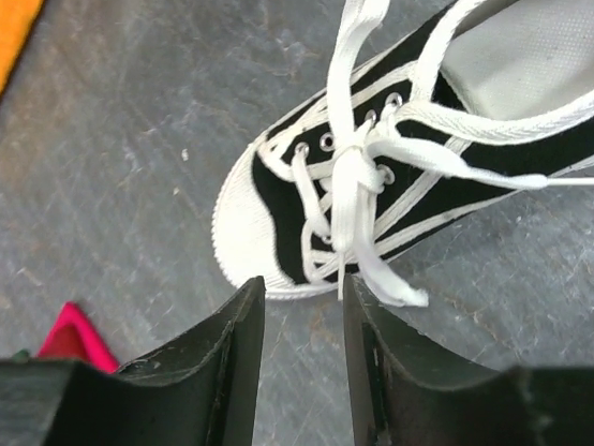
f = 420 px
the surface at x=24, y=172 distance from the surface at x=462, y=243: 402 mm
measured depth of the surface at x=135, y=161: 327 mm
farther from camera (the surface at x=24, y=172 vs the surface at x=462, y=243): the surface at x=24, y=172
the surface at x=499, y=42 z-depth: 163 mm
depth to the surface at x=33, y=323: 409 mm
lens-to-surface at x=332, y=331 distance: 246 mm
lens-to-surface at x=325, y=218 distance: 186 mm
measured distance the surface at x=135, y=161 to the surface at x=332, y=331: 200 mm
